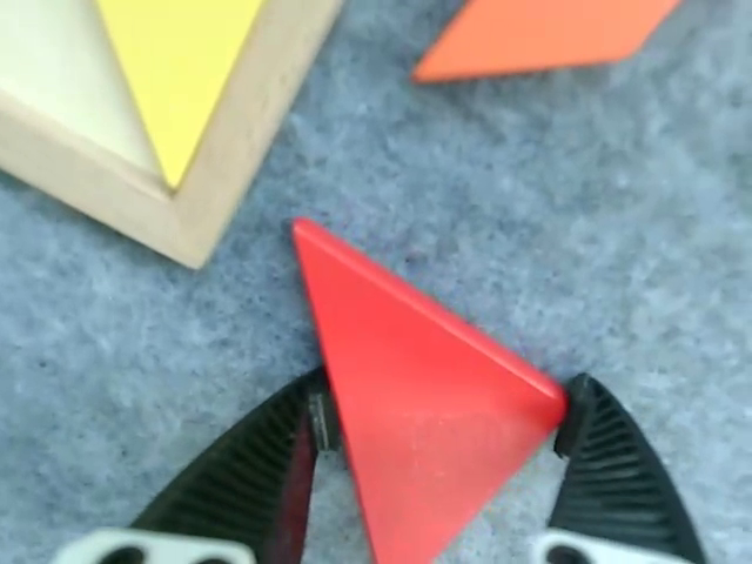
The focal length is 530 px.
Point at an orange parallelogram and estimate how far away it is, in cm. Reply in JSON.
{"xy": [539, 37], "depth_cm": 8.3}
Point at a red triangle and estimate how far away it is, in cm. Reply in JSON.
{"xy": [424, 398], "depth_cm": 10.5}
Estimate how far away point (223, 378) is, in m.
0.116
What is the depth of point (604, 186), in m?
0.100
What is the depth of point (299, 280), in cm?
10.7
